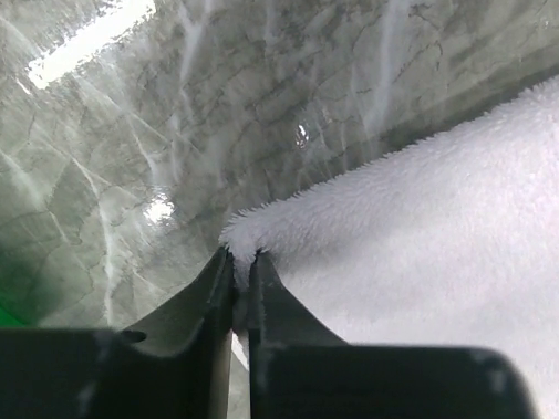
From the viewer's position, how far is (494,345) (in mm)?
180

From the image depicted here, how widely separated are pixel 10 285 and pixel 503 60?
0.176 metres

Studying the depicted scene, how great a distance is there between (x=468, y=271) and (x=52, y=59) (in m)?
0.148

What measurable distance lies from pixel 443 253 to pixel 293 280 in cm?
5.2

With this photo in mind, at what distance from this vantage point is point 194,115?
12.5 cm

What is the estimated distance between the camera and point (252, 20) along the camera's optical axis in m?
0.113

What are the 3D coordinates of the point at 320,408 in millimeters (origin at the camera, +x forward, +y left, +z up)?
(31, -3, -14)

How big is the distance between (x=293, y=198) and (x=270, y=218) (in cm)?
1.0

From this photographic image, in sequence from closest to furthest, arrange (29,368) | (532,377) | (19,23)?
(29,368), (19,23), (532,377)

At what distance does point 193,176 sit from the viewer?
13.5cm

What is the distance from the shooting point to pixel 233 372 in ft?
0.141

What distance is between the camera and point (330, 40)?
0.385 ft

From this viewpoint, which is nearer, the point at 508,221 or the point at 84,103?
the point at 84,103

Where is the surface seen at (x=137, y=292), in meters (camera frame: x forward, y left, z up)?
(0.157, 0.052, -0.030)

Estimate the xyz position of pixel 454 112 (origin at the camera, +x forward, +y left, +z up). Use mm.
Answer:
(132, -53, 29)

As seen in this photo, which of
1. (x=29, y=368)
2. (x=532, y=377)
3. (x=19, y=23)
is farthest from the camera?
(x=532, y=377)

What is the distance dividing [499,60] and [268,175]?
75 mm

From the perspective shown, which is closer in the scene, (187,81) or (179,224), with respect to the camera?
(187,81)

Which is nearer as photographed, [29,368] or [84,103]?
[29,368]

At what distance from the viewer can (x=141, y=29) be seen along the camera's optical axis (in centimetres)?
11.1

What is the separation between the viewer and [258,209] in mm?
143

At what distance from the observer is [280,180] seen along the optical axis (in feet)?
0.454

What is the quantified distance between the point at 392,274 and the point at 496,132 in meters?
0.057
